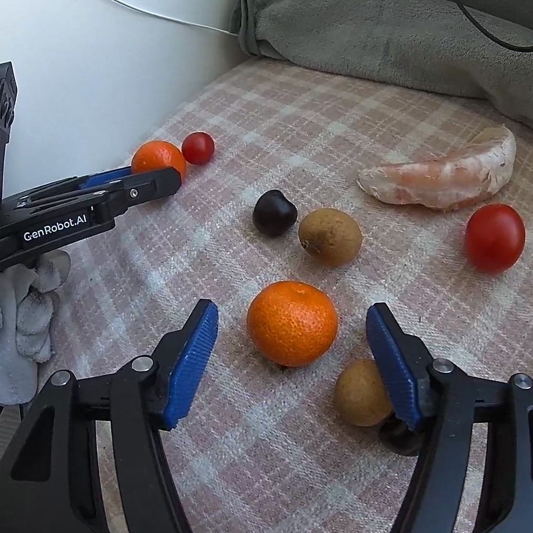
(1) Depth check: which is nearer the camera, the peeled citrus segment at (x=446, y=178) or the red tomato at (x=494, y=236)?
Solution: red tomato
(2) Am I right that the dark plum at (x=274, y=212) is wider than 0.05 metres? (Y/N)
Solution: N
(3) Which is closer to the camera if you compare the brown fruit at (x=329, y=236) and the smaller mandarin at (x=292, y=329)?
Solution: smaller mandarin
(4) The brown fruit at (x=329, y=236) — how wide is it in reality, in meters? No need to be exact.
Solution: 0.03
